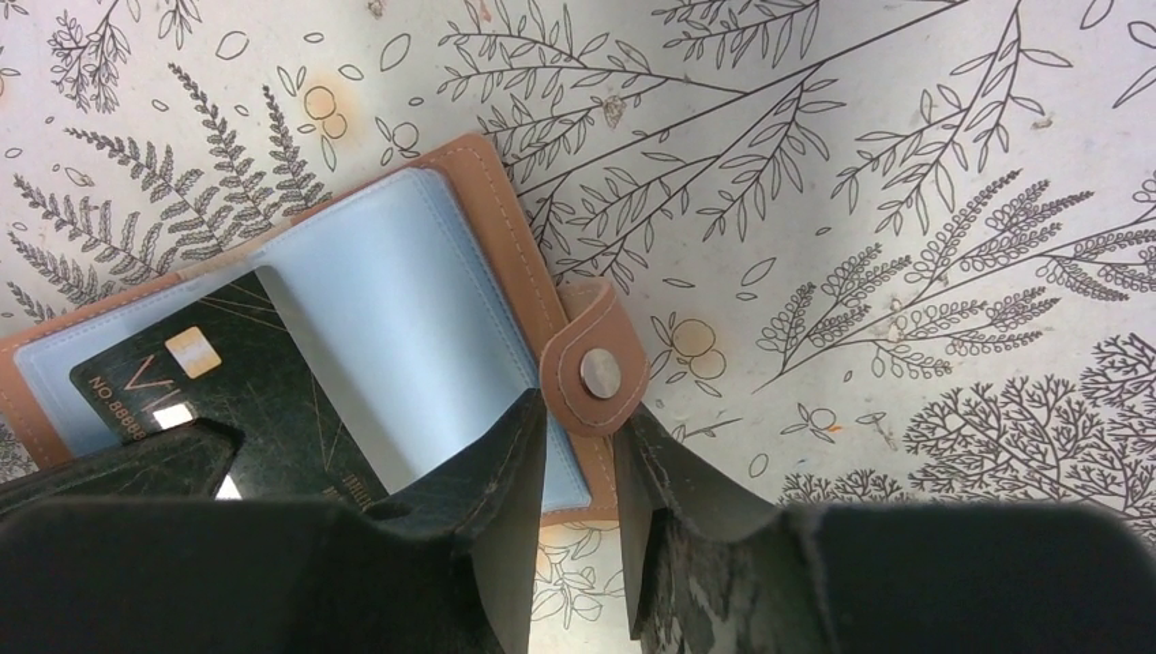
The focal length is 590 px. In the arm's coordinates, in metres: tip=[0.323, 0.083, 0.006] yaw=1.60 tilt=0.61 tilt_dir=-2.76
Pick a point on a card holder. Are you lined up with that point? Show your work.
Card holder: pixel (409, 300)
Spot straight below the gripper: (585, 396)
Error right in the picture ≈ -0.041 m
Error up in the picture ≈ 0.027 m
Picture right, in the arm's axes = (cos(yaw), sin(yaw)) = (cos(1.60), sin(1.60)) = (-0.029, 1.000)
Picture up, in the arm's axes = (-sin(yaw), cos(yaw)) = (-1.000, -0.029)
Move = error right × picture right + error up × picture up = -0.041 × (-0.029, 1.000) + 0.027 × (-1.000, -0.029) = (-0.026, -0.042) m
New position = tip + move = (0.323, 0.083) + (-0.026, -0.042) = (0.297, 0.041) m
Length of the move = √((-0.026)² + (-0.042)²) = 0.049 m
Lined up (within 0.02 m)? 0.049 ≥ 0.02, so no
